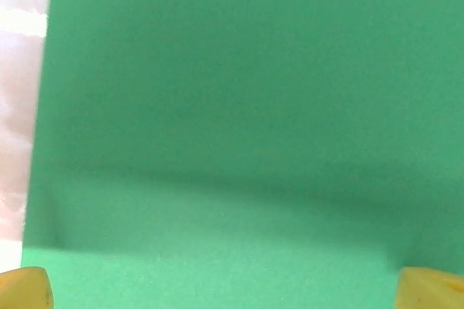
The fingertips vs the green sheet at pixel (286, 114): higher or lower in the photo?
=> lower
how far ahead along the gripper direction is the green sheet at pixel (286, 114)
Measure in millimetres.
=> 16
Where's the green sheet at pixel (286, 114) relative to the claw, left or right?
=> right
